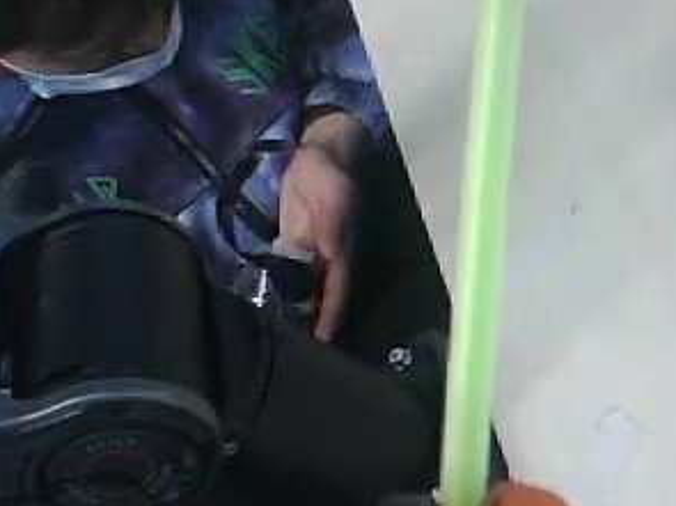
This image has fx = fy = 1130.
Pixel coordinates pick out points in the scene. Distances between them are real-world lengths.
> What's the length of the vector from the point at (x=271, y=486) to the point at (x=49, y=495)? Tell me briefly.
Roughly 0.073 m.
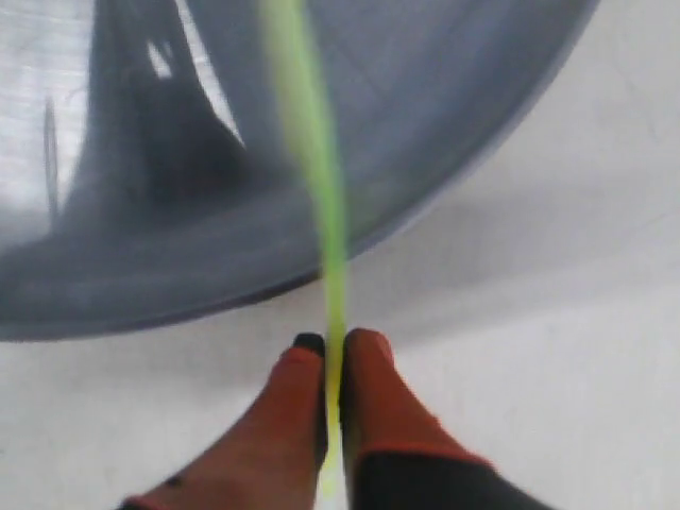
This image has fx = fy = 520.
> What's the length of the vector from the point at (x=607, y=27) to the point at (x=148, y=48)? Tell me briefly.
Roughly 0.121 m.
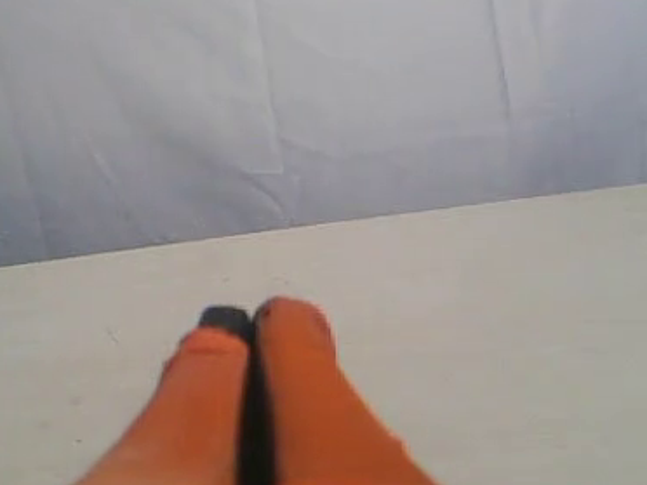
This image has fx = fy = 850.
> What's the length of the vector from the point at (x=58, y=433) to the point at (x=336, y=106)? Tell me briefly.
Roughly 0.391 m.
